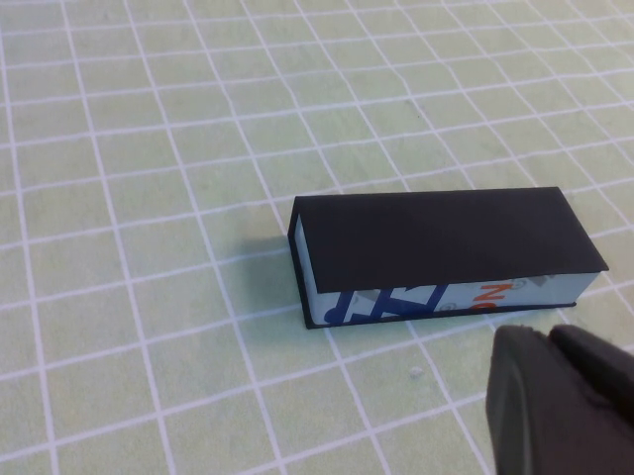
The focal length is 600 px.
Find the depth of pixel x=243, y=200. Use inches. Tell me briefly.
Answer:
15.3 inches from the camera.
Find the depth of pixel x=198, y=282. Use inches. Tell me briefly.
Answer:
13.5 inches from the camera.
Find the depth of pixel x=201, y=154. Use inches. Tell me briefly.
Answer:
16.1 inches from the camera.
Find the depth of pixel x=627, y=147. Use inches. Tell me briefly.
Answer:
19.0 inches from the camera.
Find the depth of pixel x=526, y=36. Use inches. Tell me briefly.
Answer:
22.4 inches from the camera.
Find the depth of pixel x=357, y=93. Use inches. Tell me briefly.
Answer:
18.8 inches from the camera.
